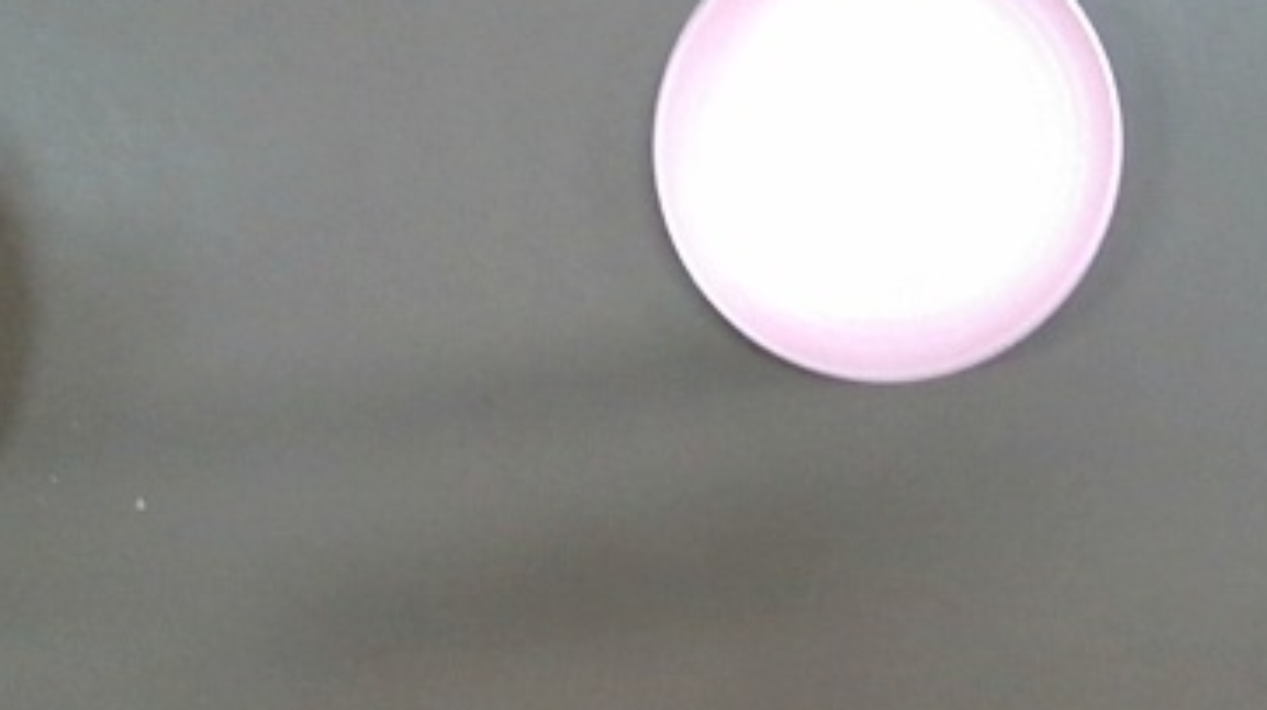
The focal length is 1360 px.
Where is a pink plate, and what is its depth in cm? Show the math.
Pixel: (887, 145)
Edges: (656, 143), (1121, 143)
Span in the image = 1121 - 656 = 465 px
True span ≈ 19.6 cm
Distance = focal length · true span / span in the image = 1360 · 19.6 / 465 = 57.3 cm
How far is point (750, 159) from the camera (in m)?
0.59
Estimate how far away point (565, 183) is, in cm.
61.6
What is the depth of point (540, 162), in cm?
61.5
